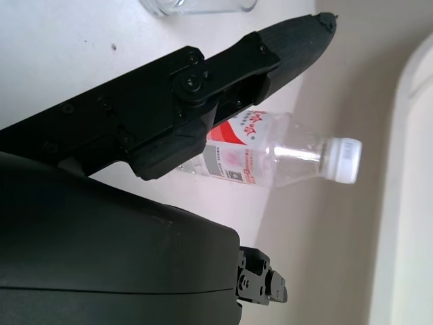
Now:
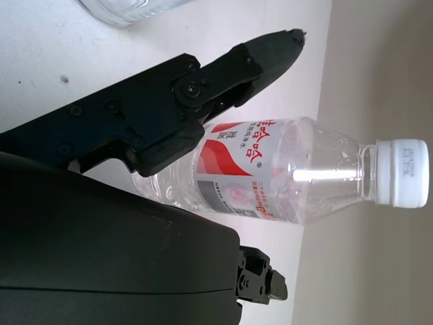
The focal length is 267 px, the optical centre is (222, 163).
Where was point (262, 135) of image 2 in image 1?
[256, 119]
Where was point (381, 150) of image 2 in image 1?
[334, 143]
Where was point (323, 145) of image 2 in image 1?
[297, 134]
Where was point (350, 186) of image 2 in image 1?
[310, 165]
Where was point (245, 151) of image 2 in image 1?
[244, 128]
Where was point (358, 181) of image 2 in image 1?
[316, 162]
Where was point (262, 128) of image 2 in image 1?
[257, 115]
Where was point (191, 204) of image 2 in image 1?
[192, 167]
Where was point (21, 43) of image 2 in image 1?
[92, 13]
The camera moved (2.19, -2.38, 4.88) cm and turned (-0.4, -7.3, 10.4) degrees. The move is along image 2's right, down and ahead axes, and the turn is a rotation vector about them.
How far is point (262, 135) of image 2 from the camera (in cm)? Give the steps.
In image 1: (256, 119)
Lens distortion: small
Corrected for the turn = (256, 119) rotated by (0.4, 7.3, -10.4) degrees = (282, 107)
Shift in y = 107 - 135 = -28 px
Pixels from centre = 107 - 163 = -56 px
Depth = (focal length × move down - pixels from centre × move ahead) / shift = (267 × (-2.38) - (-56) × 4.88) / (-28) = (-635.46 - (-273.28)) / (-28) = -362.18 / (-28) = 12.9 cm
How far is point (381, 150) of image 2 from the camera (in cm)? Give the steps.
In image 1: (334, 143)
Lens distortion: small
Corrected for the turn = (334, 143) rotated by (0.4, 7.3, -10.4) degrees = (370, 115)
Shift in y = 115 - 150 = -35 px
Pixels from centre = 115 - 163 = -48 px
Depth = (focal length × move down - pixels from centre × move ahead) / shift = (267 × (-2.38) - (-48) × 4.88) / (-35) = (-635.46 - (-234.24)) / (-35) = -401.22 / (-35) = 11.5 cm
